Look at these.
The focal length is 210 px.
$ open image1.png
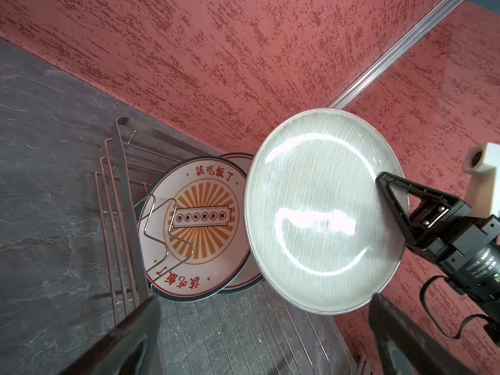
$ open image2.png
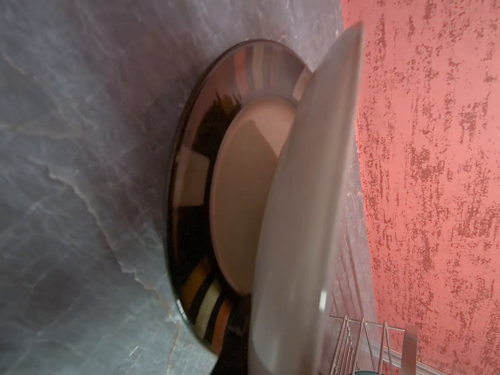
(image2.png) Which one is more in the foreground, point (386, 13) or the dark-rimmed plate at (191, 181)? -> The dark-rimmed plate at (191, 181)
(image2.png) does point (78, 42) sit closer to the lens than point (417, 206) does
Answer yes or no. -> Yes
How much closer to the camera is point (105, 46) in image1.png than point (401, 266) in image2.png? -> 9.7 centimetres
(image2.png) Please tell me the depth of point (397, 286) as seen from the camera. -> 58.0 centimetres
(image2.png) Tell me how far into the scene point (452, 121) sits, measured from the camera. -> 32.4 centimetres
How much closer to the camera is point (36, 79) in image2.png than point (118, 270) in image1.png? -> 19.2 centimetres
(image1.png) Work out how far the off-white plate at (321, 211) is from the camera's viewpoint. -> 23.9 centimetres
